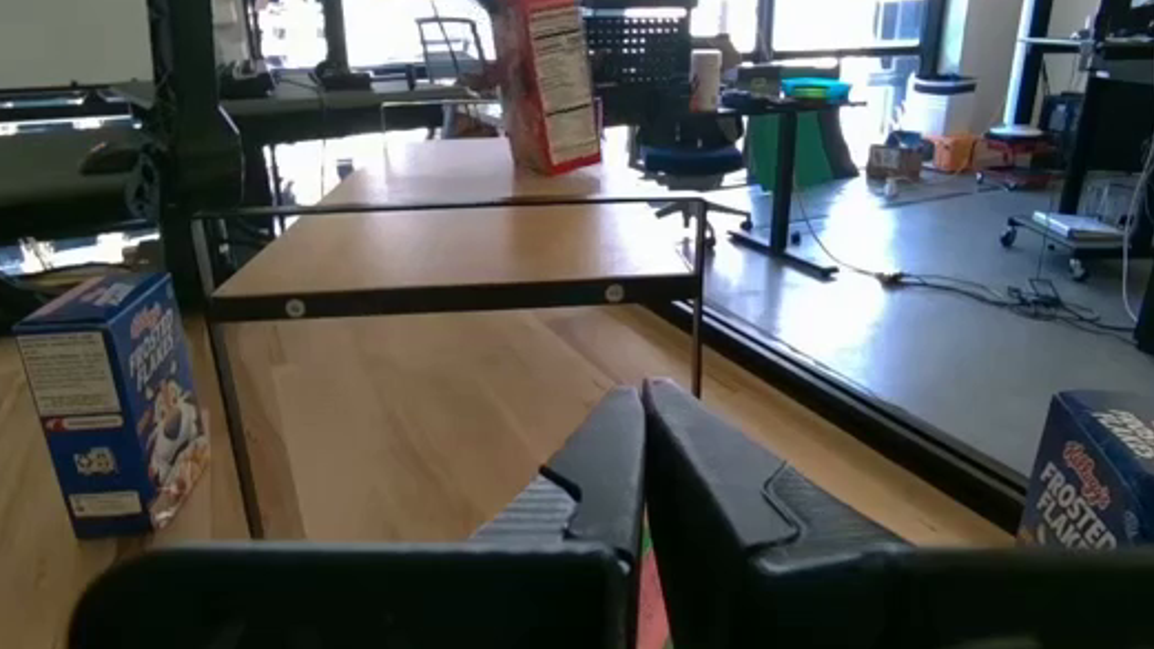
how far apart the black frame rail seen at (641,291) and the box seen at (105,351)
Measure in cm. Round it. 25 centimeters.
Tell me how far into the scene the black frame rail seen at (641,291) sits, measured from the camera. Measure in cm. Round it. 29 centimeters.
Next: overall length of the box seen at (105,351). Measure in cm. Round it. 13 centimeters.
